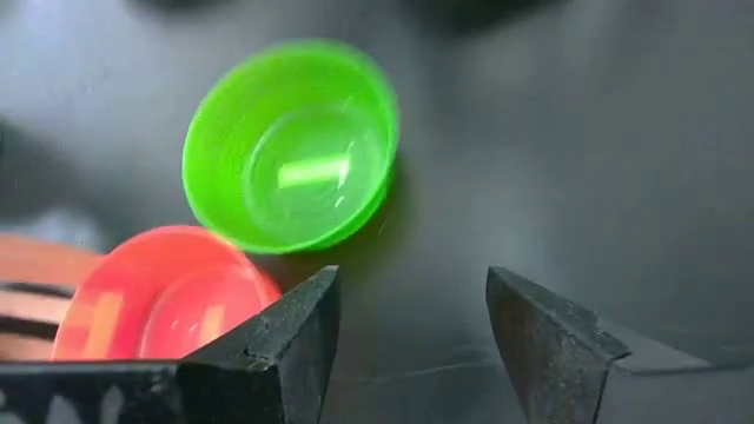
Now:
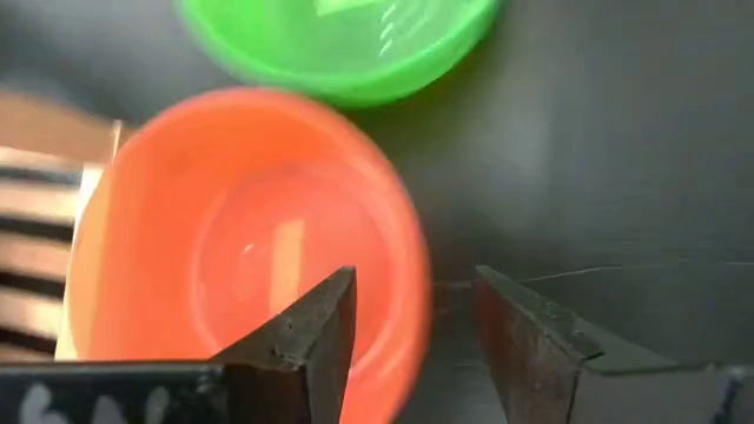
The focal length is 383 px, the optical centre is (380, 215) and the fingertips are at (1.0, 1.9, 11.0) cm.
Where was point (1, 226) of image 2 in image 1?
[2, 327]
